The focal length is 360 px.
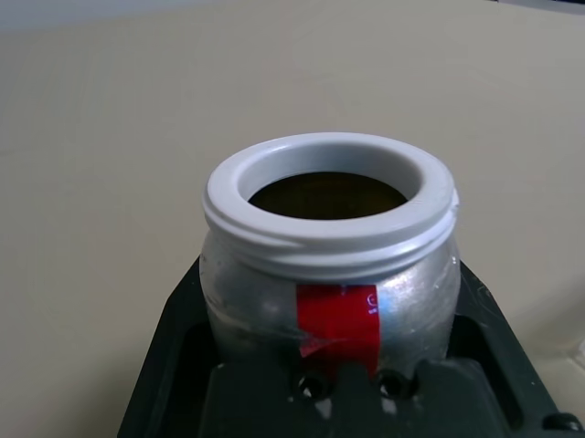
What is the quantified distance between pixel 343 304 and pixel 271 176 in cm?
4.4

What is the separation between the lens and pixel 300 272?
0.067 meters

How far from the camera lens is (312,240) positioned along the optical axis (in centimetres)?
6.5

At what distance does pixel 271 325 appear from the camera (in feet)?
0.230

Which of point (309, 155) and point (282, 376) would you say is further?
point (309, 155)

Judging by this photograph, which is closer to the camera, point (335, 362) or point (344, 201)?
point (335, 362)

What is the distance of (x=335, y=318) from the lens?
68mm

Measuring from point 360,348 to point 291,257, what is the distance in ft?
0.072

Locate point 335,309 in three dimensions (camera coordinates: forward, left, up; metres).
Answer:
(0.068, -0.008, -0.017)

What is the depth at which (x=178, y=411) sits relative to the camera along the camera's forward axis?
0.230 feet

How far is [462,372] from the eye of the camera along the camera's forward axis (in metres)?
0.062

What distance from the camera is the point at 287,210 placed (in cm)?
10.5

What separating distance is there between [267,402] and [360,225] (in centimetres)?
3.4

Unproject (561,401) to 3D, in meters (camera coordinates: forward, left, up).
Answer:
(0.146, -0.108, -0.074)

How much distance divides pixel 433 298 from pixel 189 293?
0.189ft

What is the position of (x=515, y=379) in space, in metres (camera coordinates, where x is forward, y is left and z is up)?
(0.066, -0.041, -0.029)

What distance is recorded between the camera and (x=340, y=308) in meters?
0.068

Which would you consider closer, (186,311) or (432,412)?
(432,412)

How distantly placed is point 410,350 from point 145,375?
0.054 m

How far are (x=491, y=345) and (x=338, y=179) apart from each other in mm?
54

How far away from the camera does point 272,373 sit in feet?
0.206
